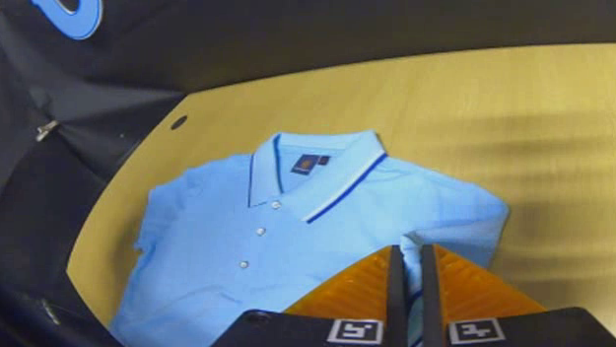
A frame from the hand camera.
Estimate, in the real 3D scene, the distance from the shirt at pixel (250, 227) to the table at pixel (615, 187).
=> 13.8 inches.
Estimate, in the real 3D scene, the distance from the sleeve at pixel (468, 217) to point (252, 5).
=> 16.3 inches.
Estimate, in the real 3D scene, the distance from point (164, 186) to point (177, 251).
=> 6.3 inches.
